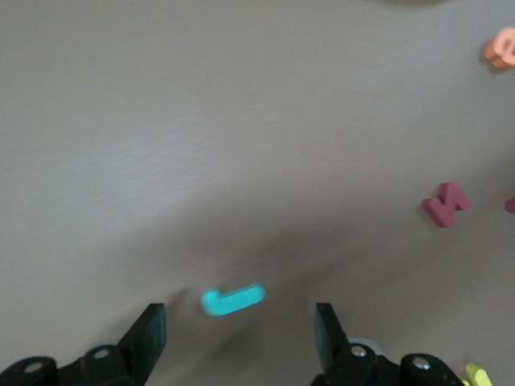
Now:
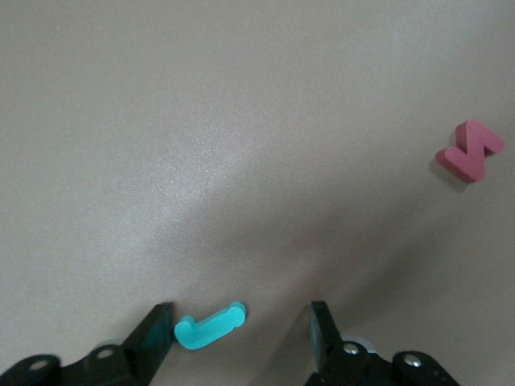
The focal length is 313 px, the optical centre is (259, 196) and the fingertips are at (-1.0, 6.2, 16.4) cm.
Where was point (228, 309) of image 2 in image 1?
[249, 288]
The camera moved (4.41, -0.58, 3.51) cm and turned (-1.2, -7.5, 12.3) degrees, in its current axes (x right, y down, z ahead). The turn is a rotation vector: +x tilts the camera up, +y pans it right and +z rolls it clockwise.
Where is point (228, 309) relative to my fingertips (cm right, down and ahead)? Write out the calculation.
Match in image 1: (249, 288)
Lens distortion: small
Without the rotation = (249, 288) rotated by (1.2, 7.5, -12.3) degrees = (309, 277)
Disparity in x = 309 - 228 = 81 px
Pixels from centre = 309 - 259 = 50 px
Depth = (focal length · move right - pixels from centre · move ahead) / disparity = (313 · 4.41 - 50 · 3.51) / 81 = (1380.33 - 175.5) / 81 = 1204.83 / 81 = 14.9 cm
Right of the camera = (x - centre x) · depth / focal length = (228 - 259) · 14.9 / 313 = -1.5 cm
Down from the camera = (y - centre y) · depth / focal length = (309 - 196) · 14.9 / 313 = 5.4 cm
From the fingertips = (right, down, depth) - fingertips = (-1.5, 5.4, 14.9) - (-1.0, 6.2, 16.4) = (-0.5, -0.8, -1.5) cm
Is that point where the fingertips would close? maybe
